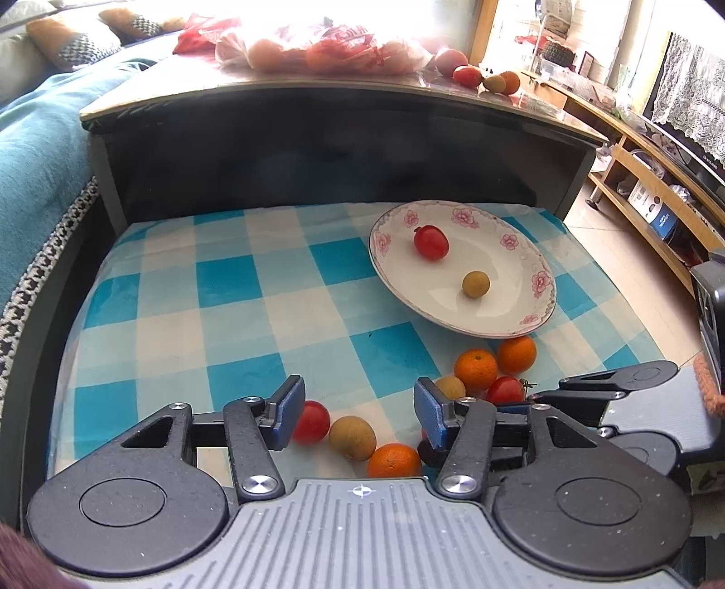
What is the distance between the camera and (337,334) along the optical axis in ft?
0.85

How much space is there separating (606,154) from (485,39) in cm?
161.9

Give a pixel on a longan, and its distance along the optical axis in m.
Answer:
(352, 437), 0.187 m

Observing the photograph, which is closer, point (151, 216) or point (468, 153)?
point (151, 216)

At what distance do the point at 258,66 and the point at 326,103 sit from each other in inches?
3.02

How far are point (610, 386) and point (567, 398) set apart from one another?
1.09 inches

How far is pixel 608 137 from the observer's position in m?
1.05

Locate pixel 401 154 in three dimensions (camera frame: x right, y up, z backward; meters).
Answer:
(0.040, 0.165, -0.335)

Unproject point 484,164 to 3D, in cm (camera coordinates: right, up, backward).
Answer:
(14.6, 17.5, -36.7)

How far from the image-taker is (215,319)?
0.816 ft

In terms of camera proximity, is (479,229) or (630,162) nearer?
(479,229)

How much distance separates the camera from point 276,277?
289 millimetres

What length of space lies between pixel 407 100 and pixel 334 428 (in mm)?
285

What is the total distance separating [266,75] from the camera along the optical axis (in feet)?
0.80

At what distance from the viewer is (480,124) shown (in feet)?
1.04

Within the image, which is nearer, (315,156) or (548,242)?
(315,156)

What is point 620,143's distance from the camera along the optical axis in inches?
35.34

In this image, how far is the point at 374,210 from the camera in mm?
370
